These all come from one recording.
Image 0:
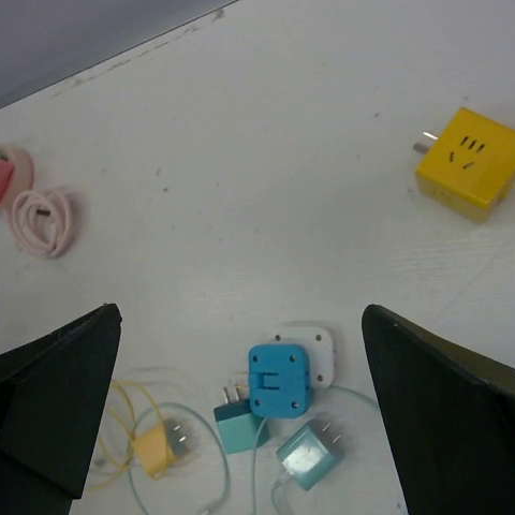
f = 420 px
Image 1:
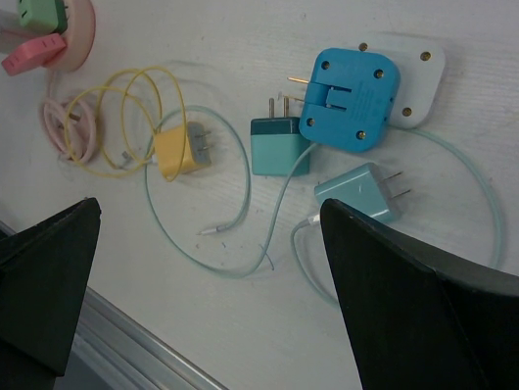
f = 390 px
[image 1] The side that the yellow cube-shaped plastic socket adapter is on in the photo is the left.
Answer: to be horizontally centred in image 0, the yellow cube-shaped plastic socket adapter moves left.
